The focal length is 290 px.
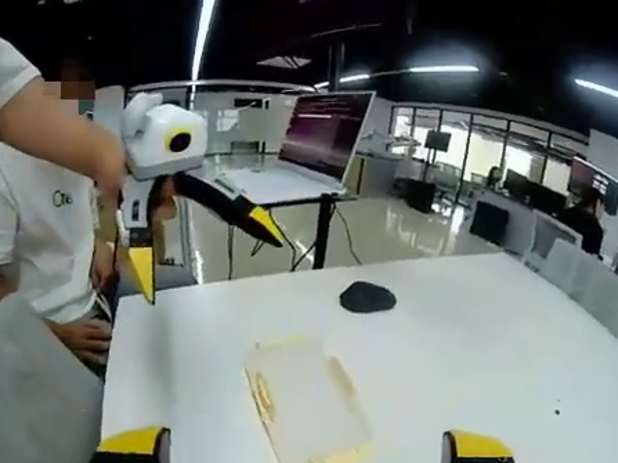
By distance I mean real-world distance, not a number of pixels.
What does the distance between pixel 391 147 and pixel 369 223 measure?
228.0 cm

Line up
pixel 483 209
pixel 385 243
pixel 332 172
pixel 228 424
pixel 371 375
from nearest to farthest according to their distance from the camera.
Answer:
pixel 228 424 < pixel 371 375 < pixel 332 172 < pixel 385 243 < pixel 483 209

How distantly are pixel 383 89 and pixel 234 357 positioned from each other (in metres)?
6.167

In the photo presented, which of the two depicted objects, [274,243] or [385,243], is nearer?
[274,243]

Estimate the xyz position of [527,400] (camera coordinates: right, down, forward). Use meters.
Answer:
(0.338, 0.230, 0.292)

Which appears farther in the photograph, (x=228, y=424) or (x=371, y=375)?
(x=371, y=375)

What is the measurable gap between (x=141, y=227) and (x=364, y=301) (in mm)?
370

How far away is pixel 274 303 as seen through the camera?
1.557 feet

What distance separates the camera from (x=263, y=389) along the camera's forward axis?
0.294m

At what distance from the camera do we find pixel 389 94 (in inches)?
213.42

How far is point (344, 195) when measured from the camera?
0.645 meters

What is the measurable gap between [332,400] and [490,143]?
5182 millimetres

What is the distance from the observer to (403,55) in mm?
4335

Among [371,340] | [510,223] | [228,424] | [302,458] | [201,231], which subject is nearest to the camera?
[302,458]

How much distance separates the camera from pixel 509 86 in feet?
11.756

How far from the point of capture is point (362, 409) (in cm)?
28.4

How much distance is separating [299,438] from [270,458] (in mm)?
38

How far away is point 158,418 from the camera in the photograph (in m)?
0.236

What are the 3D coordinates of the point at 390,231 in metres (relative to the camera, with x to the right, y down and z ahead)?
(1.010, -0.021, 3.538)

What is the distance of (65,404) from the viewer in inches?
7.34

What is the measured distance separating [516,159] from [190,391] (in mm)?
5177

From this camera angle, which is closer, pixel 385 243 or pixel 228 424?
pixel 228 424

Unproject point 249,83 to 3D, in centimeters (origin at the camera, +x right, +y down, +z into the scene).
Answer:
(-105.0, -281.2, 486.9)
